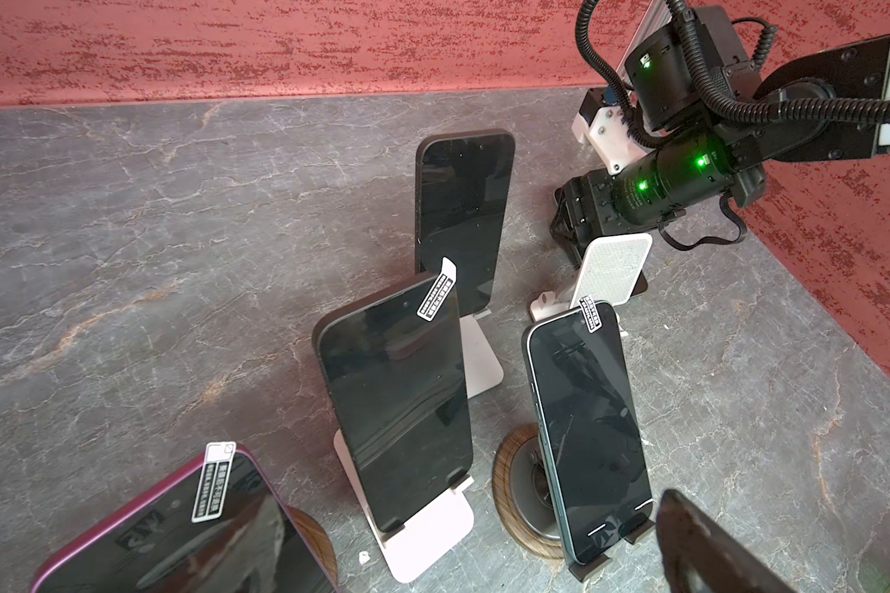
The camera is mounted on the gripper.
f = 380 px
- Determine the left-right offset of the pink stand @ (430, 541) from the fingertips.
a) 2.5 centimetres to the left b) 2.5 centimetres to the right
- a)
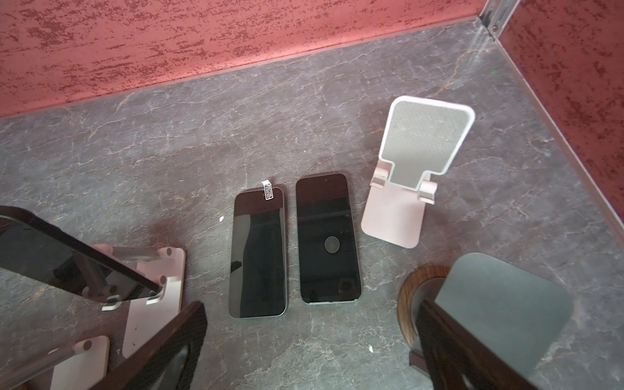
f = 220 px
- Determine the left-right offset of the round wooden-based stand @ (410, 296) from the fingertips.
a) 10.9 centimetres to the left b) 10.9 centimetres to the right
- b)
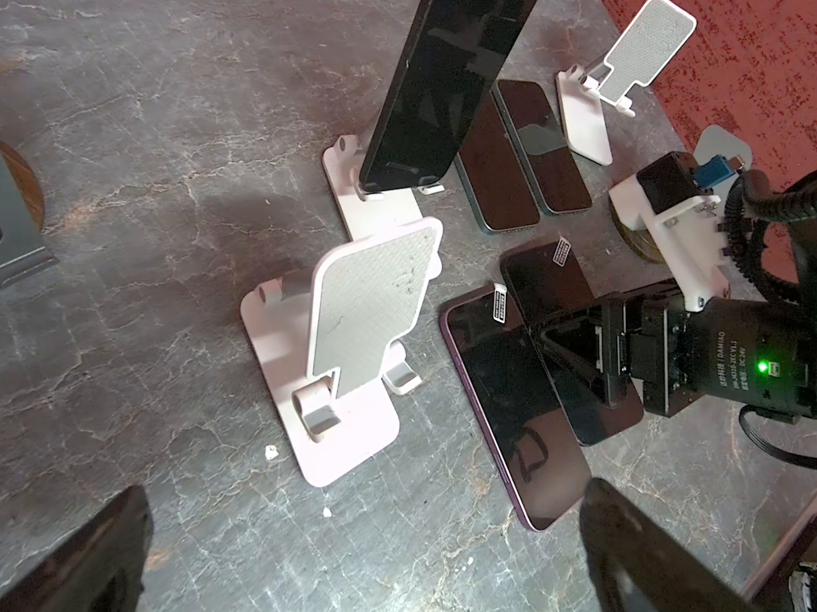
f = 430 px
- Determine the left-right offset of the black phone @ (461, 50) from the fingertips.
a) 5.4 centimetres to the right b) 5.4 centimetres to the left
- a)
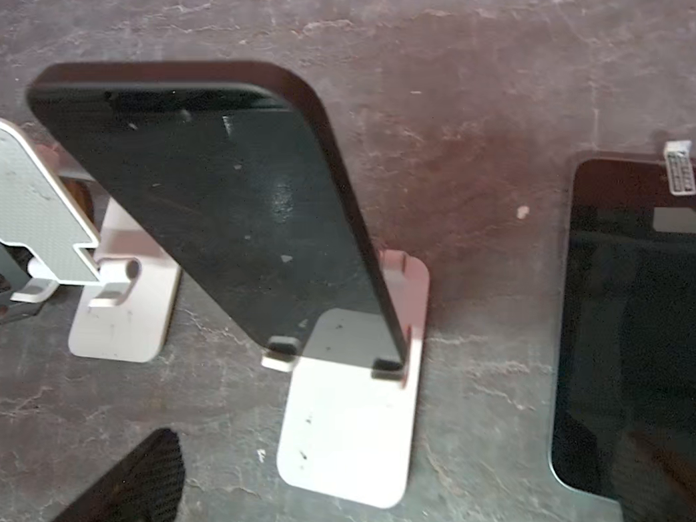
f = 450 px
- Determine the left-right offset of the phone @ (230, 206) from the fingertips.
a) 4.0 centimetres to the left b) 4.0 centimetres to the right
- a)
